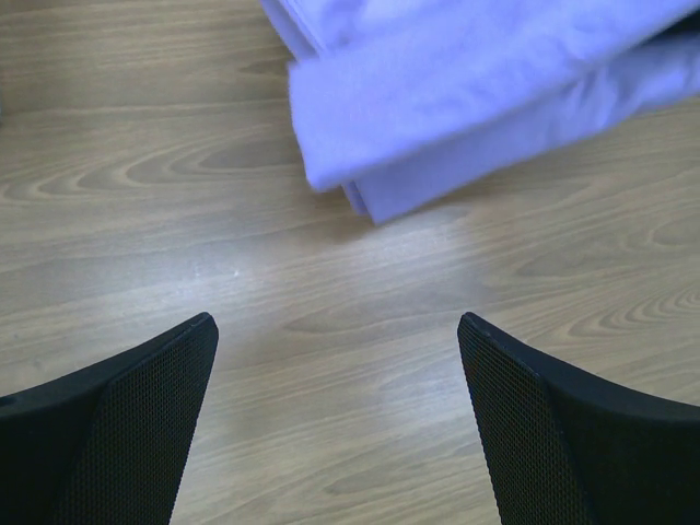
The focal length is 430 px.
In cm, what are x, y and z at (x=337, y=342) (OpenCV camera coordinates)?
(-1.3, 6.3, 35.8)

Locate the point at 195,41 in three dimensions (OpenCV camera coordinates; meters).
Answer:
(-0.133, -0.191, 0.357)

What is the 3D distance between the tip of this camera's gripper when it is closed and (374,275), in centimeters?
22.2

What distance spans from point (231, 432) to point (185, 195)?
193mm

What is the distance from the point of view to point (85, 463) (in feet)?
0.254

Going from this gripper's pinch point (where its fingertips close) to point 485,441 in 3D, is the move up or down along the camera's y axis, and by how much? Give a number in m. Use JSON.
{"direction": "down", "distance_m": 0.031}

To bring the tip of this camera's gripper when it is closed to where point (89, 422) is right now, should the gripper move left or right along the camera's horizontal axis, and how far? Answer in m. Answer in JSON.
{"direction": "left", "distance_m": 0.042}

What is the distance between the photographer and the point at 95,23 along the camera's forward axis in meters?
0.342

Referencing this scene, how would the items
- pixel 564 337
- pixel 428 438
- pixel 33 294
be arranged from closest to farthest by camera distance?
pixel 33 294
pixel 428 438
pixel 564 337

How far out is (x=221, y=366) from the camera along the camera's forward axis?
1.110 feet

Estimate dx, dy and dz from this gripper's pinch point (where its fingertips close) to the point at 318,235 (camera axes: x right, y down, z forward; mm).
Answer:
(-22, -46, 214)

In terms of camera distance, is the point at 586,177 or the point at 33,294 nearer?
the point at 33,294

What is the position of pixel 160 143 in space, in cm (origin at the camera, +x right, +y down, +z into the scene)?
(-15.6, -10.0, 34.4)

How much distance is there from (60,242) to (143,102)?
128 millimetres

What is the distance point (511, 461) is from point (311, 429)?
0.887ft

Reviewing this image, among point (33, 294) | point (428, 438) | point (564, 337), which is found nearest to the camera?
point (33, 294)

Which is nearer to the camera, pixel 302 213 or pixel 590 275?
pixel 302 213

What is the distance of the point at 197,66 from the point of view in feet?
1.165

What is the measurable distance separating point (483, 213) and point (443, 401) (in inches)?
6.82

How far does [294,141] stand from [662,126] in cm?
38.4

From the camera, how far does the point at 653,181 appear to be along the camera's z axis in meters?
0.436

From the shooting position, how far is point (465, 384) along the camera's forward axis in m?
0.377

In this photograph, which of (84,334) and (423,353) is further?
(423,353)

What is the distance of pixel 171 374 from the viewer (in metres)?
0.113

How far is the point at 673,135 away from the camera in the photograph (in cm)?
44.6

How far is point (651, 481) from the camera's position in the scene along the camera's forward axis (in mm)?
56

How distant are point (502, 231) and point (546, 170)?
79 mm
